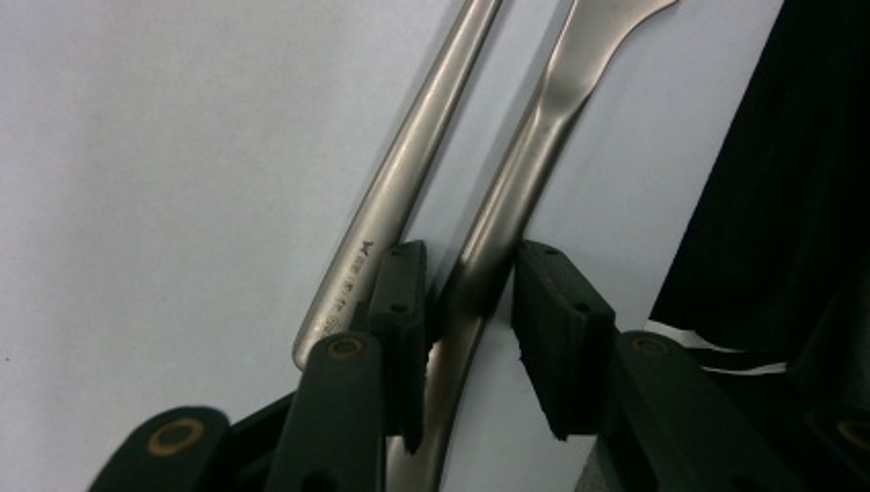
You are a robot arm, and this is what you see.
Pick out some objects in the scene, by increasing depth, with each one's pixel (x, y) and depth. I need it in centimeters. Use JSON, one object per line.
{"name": "silver metal utensil", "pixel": [591, 31], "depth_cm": 9.8}
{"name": "silver metal utensil", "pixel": [384, 212], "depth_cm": 10.5}
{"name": "black cloth", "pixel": [780, 220], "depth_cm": 16.8}

